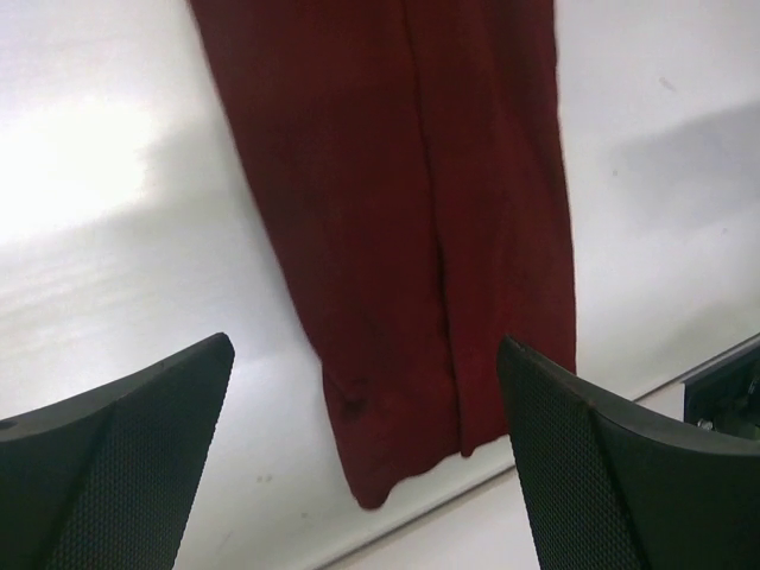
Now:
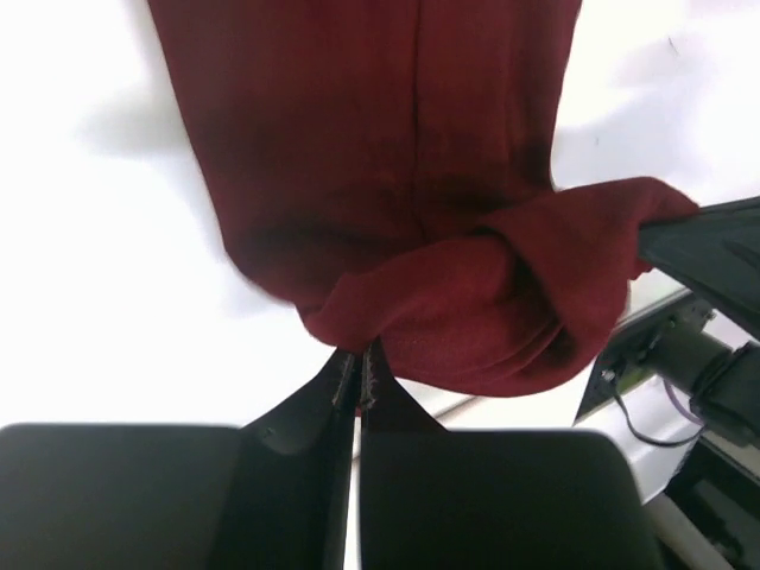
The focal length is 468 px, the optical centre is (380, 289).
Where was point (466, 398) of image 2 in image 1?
hidden
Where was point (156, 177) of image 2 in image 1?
[222, 214]
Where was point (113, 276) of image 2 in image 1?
[189, 297]
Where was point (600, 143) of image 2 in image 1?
[618, 170]
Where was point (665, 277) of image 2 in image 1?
[744, 310]
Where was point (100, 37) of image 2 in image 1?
[184, 113]
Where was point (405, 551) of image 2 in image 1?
on the gripper
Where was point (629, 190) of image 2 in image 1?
moved
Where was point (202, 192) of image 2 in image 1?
[258, 226]
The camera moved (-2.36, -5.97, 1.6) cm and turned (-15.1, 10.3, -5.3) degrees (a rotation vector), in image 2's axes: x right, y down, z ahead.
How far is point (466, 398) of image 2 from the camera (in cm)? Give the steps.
In image 1: hidden, so can't triangulate
Depth ≈ 37.5 cm
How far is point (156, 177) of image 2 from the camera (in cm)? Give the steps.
In image 1: (222, 214)
Lens distortion: small
Without the rotation = (222, 214) rotated by (15.1, -10.3, 5.3) degrees = (116, 43)
Shift in y = 43 − 177 = -134 px
Pixels from centre = 43 − 289 = -246 px
Depth = (focal length × move down − pixels from centre × move ahead) / shift = (468 × (-5.97) − (-246) × 1.6) / (-134) = (-2793.96 − (-393.6)) / (-134) = -2400.36 / (-134) = 17.9 cm
